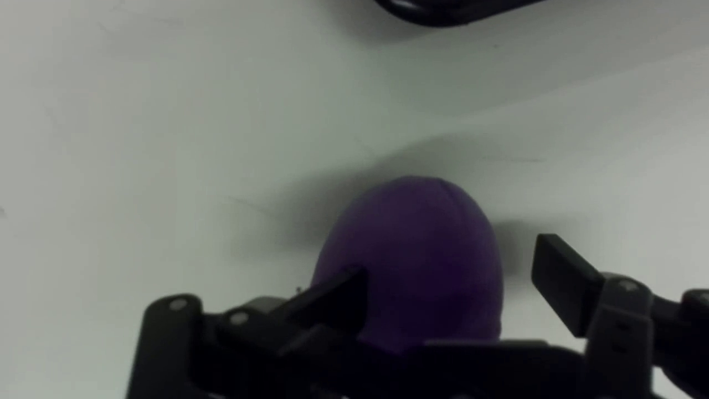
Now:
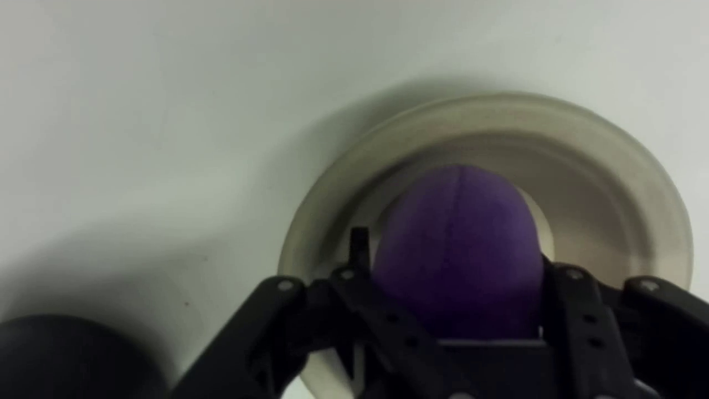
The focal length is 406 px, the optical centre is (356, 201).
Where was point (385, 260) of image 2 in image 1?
moved
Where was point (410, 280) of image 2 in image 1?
moved
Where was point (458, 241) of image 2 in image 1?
moved
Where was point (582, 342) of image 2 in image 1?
on the gripper
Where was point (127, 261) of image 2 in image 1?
out of view
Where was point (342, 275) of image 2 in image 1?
on the gripper
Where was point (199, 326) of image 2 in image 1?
out of view
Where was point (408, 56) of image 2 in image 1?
out of view
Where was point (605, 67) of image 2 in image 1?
out of view
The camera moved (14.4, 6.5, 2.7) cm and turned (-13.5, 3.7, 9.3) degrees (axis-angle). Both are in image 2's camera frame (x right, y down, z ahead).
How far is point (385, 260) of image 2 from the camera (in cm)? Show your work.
Same point in image 1: it moved, so can't triangulate
Depth by eye ≈ 13.1 cm
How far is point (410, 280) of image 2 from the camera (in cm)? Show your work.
Same point in image 1: it moved, so can't triangulate
Depth by eye ≈ 12.1 cm
